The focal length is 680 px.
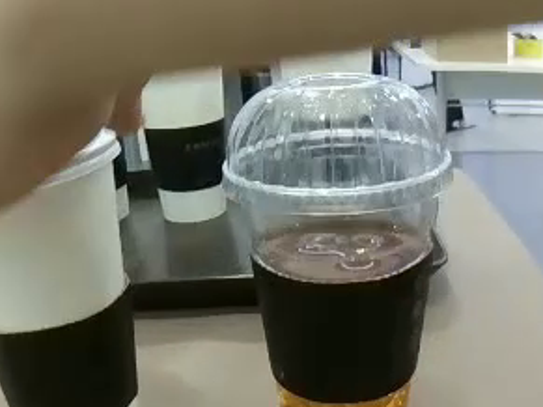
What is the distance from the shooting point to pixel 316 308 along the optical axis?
0.837 ft

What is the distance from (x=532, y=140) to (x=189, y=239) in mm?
4155

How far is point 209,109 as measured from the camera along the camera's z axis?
595 mm

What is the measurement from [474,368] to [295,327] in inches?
6.47

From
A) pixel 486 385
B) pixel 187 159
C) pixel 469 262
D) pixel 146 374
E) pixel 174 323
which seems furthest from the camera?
pixel 187 159

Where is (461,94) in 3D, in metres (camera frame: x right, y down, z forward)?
(0.471, -0.278, 1.631)

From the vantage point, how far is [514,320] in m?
0.427

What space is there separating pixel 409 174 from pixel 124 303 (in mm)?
145

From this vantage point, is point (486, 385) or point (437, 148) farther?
point (486, 385)

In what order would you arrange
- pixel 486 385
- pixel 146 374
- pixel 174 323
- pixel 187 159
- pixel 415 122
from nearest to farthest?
pixel 415 122 → pixel 486 385 → pixel 146 374 → pixel 174 323 → pixel 187 159

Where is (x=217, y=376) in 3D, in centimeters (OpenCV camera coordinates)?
(-3.1, 10.1, 39.0)

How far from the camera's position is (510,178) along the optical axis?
358.7 cm

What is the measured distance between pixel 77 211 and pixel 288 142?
8.9cm

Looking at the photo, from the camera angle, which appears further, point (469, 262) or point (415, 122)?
point (469, 262)

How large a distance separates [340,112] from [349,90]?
0.038 ft

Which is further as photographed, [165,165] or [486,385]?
[165,165]

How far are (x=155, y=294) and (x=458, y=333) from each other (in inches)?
8.11

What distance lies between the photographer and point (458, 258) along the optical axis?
1.725 ft

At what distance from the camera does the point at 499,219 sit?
1.973ft

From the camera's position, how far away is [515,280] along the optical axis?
1.582 feet

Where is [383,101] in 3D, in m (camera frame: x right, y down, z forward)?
(0.041, -0.038, 0.248)

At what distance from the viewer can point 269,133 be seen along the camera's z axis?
0.254 m

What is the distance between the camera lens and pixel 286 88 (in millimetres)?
259
